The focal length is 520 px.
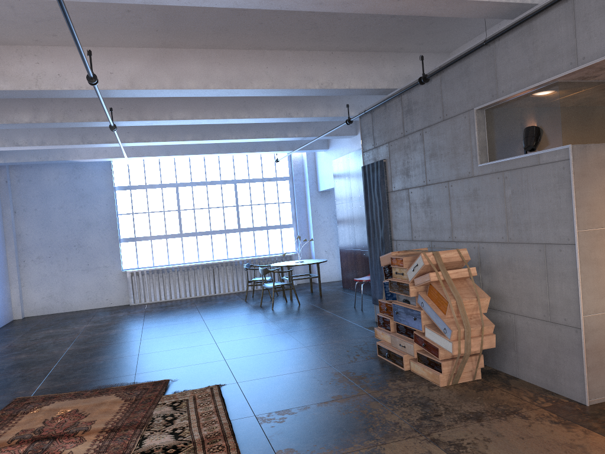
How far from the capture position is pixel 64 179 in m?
12.8

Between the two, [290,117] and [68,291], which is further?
[68,291]

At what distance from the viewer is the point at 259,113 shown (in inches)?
339

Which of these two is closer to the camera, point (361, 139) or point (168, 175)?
point (361, 139)

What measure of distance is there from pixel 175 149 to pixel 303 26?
673 centimetres

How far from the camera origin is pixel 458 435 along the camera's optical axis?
3.95 m

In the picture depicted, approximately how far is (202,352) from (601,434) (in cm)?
517

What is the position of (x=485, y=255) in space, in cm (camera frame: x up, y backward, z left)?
(-17, -546, -168)

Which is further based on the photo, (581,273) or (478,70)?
(478,70)

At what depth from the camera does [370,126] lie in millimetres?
7971

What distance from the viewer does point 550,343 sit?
466 centimetres

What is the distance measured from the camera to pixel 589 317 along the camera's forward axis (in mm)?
4304

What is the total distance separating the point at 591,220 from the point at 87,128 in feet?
28.5

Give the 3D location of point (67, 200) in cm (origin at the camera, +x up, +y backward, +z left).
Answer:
(92, -1279, 629)

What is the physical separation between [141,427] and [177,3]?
354 cm

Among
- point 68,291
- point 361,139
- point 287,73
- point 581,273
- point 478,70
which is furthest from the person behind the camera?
point 68,291

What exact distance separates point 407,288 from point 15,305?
417 inches

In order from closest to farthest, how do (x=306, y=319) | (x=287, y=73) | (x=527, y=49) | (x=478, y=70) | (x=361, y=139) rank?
1. (x=527, y=49)
2. (x=478, y=70)
3. (x=287, y=73)
4. (x=361, y=139)
5. (x=306, y=319)

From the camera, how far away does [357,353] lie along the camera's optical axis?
6564 mm

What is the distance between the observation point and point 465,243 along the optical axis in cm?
579

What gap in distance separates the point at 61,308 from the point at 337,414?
34.3ft

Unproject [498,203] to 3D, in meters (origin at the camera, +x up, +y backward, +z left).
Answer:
(0.34, -5.18, -1.72)

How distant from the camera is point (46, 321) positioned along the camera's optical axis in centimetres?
1157
